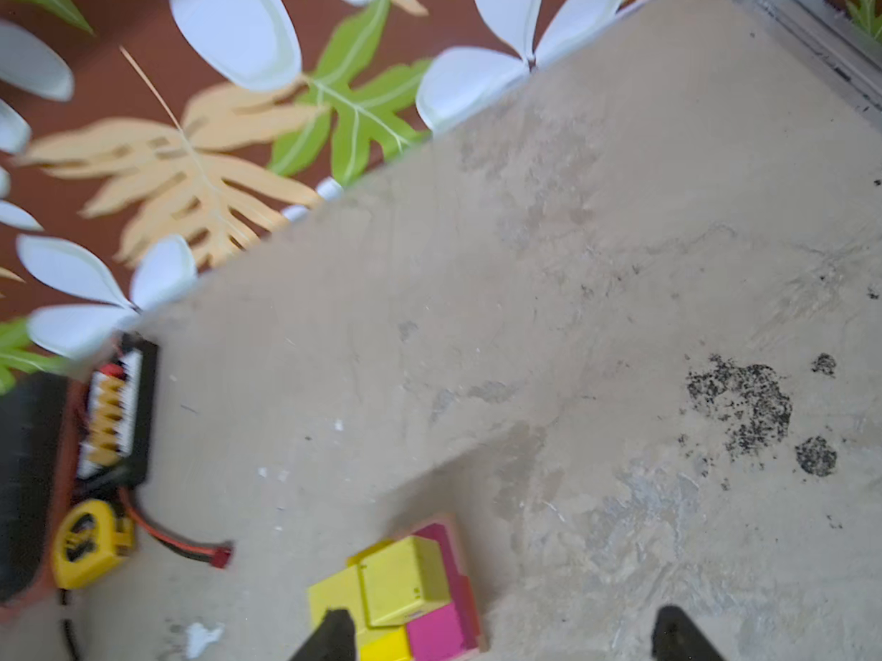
(1) Which side border of the image, left or right, has more space between it and the dark stain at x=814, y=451?
Solution: left
(2) Is a leftward sweep from the image centre the one that risks meeting the dark stain?
Solution: no
(3) Reading the photo row by row from the top, which of the dark stain or the yellow cube at x=403, y=571 would you reach first?
Solution: the dark stain
(4) Taking image rows numbered from the bottom, is the row of the dark stain minus the row of the yellow cube at x=403, y=571 positive or negative?
Solution: positive
